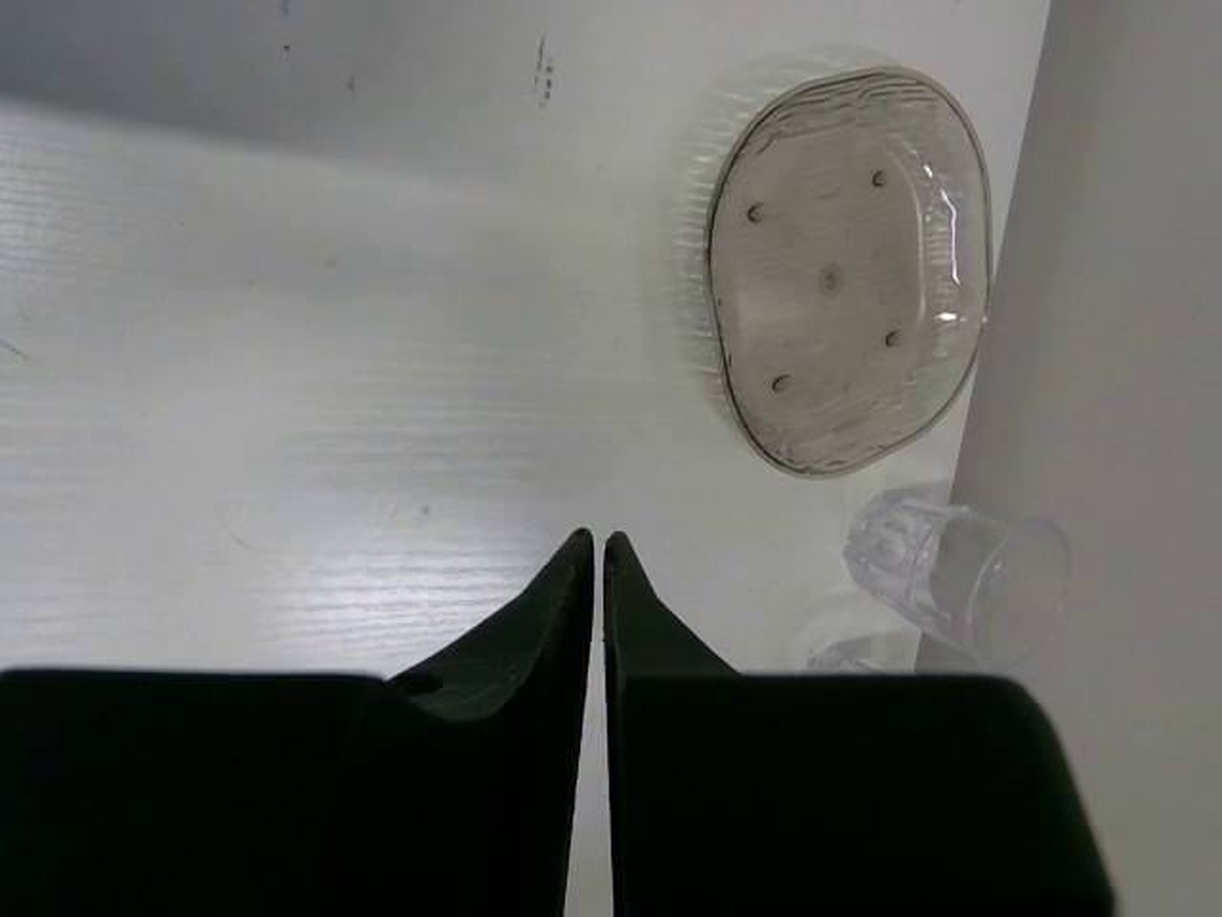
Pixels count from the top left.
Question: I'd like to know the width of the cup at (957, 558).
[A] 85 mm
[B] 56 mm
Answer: [B] 56 mm

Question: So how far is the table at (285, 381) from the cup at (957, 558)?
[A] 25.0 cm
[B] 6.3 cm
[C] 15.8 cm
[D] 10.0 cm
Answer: [A] 25.0 cm

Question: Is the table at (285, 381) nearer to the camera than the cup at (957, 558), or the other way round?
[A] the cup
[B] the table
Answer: [B] the table

